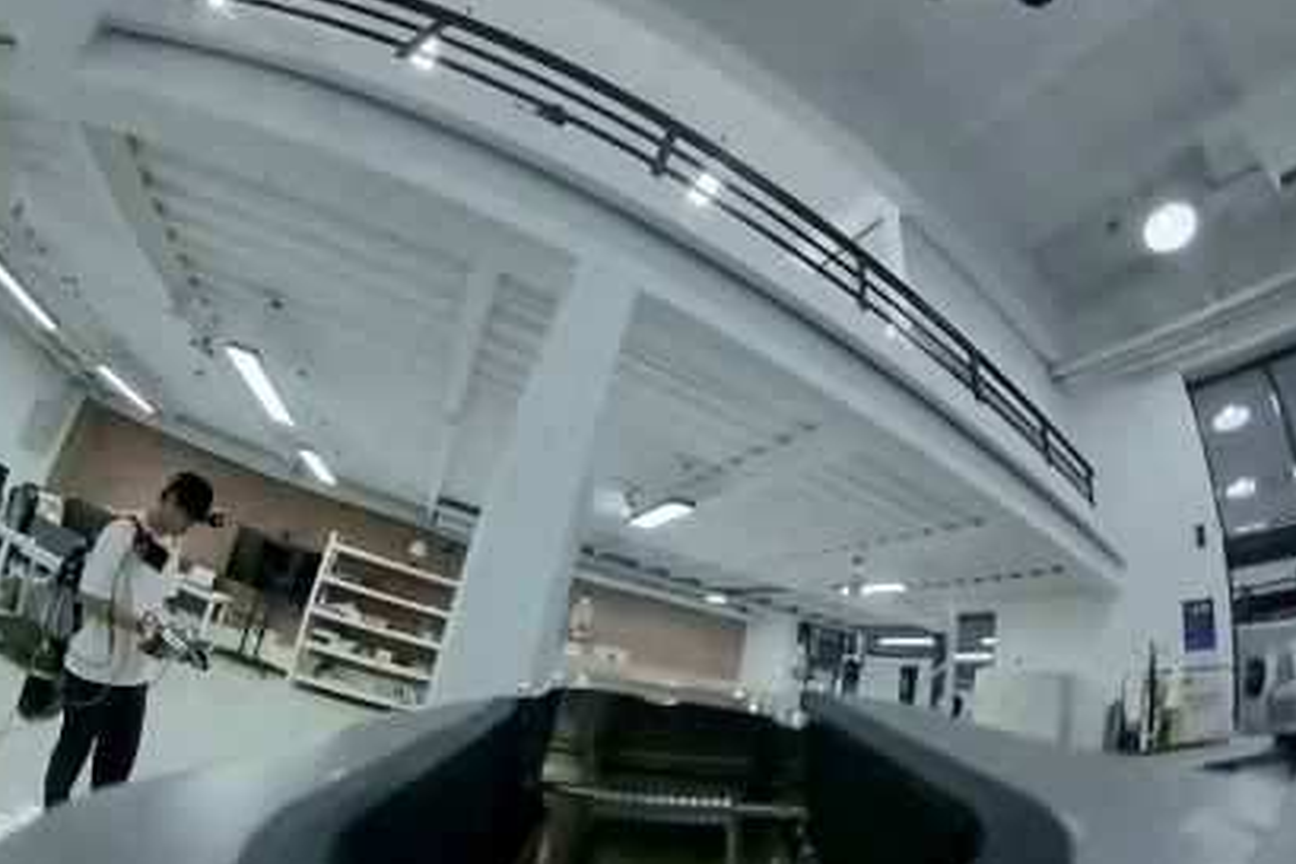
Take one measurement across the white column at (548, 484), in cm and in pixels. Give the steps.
Physical size ≈ 26.5 cm
Edge pixels: (493, 469), (591, 497)
Size in pixels = √((591 - 493)² + (497 - 469)²) = 102 px
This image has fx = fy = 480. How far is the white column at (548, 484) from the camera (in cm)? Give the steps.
Depth = focal length × physical size / size in pixels = 480 × 26.5 / 102 = 124.7 cm
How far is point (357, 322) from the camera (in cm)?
234.9
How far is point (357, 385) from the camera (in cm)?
311.8
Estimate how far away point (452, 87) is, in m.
1.226
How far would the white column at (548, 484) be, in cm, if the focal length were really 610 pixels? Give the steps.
Depth = focal length × physical size / size in pixels = 610 × 26.5 / 102 = 158.5 cm
